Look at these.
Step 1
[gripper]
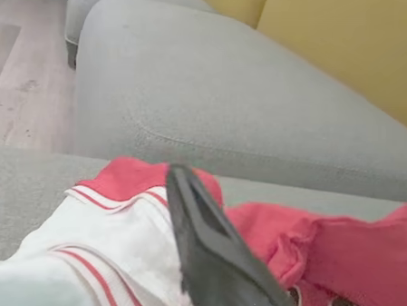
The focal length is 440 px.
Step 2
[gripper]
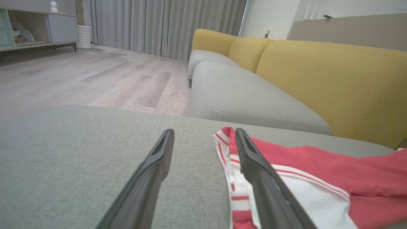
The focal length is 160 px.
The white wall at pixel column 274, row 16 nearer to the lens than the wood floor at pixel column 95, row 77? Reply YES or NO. NO.
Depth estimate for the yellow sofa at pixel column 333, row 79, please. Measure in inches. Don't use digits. Twenty-eight inches.
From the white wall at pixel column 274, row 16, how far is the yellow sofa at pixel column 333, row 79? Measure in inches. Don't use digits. Sixty-seven inches.
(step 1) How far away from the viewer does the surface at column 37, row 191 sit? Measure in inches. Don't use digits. Twelve inches.
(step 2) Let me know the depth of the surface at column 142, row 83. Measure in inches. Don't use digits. Sixty-three inches.
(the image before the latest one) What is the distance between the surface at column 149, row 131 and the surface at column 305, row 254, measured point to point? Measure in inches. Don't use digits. Fourteen inches.
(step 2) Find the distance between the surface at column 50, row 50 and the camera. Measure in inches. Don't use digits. Eighty-one inches.
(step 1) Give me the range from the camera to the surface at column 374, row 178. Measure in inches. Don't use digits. Twenty-seven inches.
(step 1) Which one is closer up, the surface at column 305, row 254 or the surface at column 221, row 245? The surface at column 221, row 245.
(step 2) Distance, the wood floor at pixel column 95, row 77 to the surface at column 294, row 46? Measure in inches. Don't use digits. Seventy inches.
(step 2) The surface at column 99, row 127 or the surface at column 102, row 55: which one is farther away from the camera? The surface at column 102, row 55.
